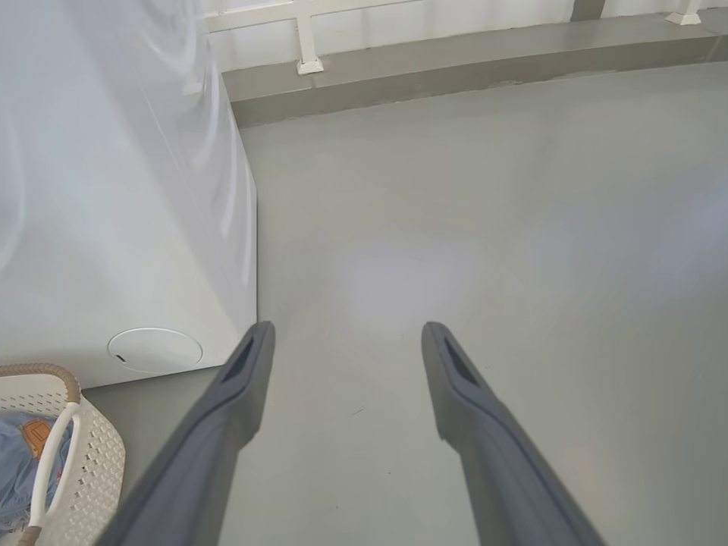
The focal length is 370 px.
### i need the depth for the spot at pixel [328, 527]
I need it in inches. No need to be exact. Tell me briefly.
Roughly 15 inches from the viewpoint.

### Does the camera see the spot at pixel [293, 228] from a shorter distance than the spot at pixel [374, 427]?
nope

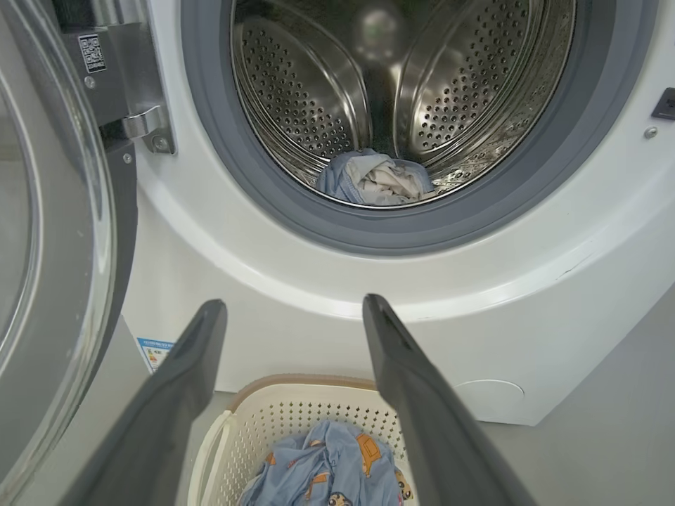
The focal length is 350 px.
### i need the depth for the spot at pixel [580, 362]
I need it in inches. No need to be exact. Tell me briefly.
Roughly 17 inches from the viewpoint.

### Does the camera see the spot at pixel [608, 34] from a shorter distance than the spot at pixel [5, 336]?
nope

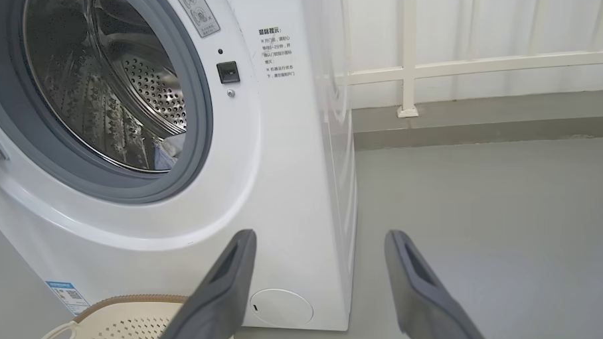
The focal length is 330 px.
### i need the depth for the spot at pixel [492, 247]
I need it in inches. No need to be exact. Tell me briefly.
Roughly 26 inches from the viewpoint.

### Does the camera see the spot at pixel [532, 119] from a shorter distance than the spot at pixel [228, 79]?
nope

